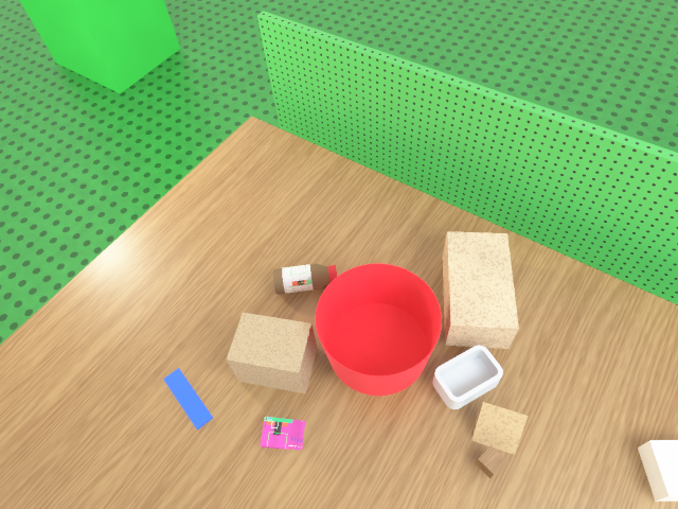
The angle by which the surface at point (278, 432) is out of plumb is 81°.
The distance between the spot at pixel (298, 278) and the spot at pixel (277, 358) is 16.5 cm.
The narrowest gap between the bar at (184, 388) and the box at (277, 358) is 5.9 cm.
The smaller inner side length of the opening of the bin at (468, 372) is 4.4 cm.
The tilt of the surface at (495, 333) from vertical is 0°.
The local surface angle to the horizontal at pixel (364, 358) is 0°.
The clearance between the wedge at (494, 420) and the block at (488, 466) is 0.6 cm.
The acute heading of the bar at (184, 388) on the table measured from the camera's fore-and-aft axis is 35°.
